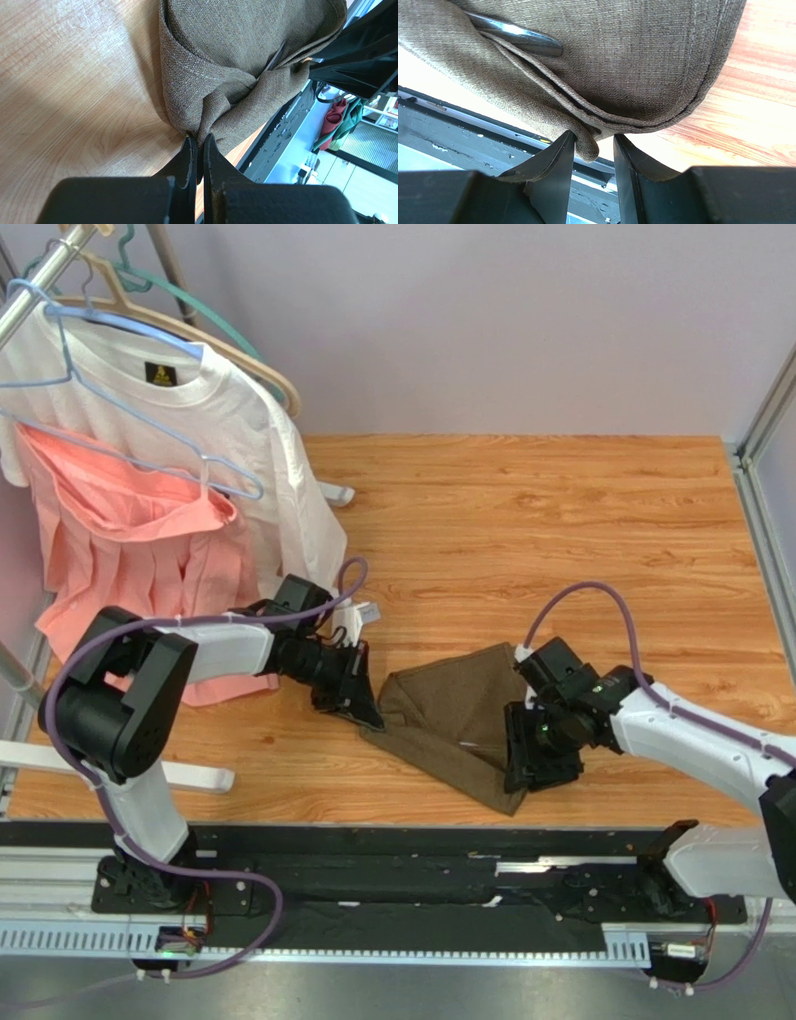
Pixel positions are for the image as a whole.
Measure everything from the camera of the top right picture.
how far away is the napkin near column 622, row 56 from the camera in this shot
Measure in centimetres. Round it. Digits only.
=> 11
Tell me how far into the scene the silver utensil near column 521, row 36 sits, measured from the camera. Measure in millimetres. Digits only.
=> 121
